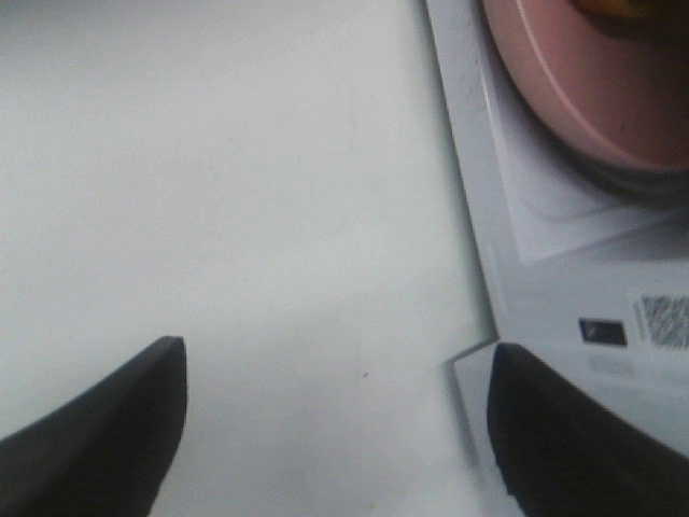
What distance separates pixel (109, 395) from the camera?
Around 8.5 cm
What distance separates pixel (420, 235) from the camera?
Around 28.9 cm
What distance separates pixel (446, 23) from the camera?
Around 26.0 cm
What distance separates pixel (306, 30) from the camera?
Around 27.2 cm
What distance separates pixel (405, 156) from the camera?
Around 28.9 cm
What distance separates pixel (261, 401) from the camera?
Around 24.0 cm
